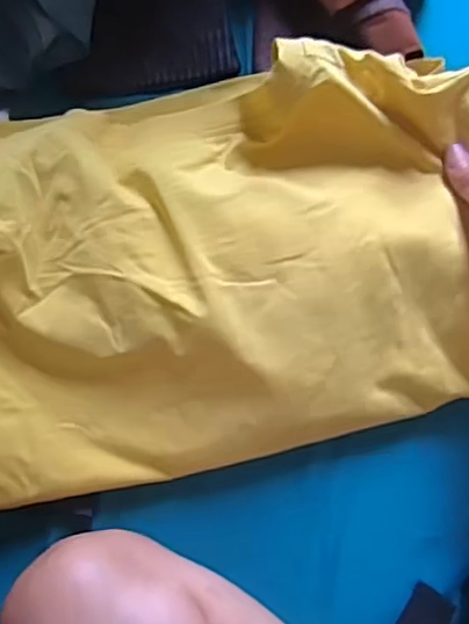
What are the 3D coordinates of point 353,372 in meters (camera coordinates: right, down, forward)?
(0.081, 0.042, 0.473)

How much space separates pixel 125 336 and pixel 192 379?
52mm

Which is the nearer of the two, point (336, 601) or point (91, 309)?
point (91, 309)

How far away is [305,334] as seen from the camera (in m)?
0.46

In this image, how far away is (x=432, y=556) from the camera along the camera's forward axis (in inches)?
20.08

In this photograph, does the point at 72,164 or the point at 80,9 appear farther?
the point at 80,9

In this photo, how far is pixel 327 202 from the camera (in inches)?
18.36

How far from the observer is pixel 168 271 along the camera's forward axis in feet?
1.47

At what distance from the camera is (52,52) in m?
0.49

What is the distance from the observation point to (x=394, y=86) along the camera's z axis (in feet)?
1.52

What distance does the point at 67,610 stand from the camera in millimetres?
369

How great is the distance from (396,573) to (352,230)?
10.10 inches

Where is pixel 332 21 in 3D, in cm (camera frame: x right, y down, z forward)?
(6.3, -18.9, 48.2)

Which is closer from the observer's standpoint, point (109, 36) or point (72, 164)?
point (72, 164)

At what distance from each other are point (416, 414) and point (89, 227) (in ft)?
0.85

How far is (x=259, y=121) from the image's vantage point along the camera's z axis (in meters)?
0.47

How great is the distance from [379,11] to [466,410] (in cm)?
27.6

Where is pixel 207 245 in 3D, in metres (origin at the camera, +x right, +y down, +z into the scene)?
(-0.018, -0.041, 0.447)

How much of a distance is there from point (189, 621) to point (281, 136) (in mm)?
308

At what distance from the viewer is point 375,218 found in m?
0.47

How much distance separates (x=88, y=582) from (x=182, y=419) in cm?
12.9
